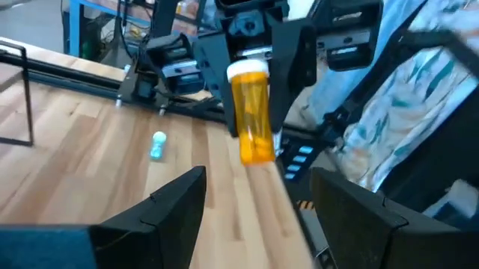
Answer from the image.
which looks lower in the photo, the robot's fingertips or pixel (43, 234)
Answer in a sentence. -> In the photo, pixel (43, 234) appears lower than the robot's fingertips.
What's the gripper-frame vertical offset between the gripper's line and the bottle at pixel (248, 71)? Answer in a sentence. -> It's 4.3 cm up.
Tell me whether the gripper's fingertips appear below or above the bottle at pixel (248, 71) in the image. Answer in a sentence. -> The gripper's fingertips appear below the bottle at pixel (248, 71) in the image.
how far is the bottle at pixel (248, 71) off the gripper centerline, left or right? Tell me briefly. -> Looks like 0.6 cm left.
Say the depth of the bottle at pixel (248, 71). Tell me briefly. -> Somewhere near 13.9 cm.
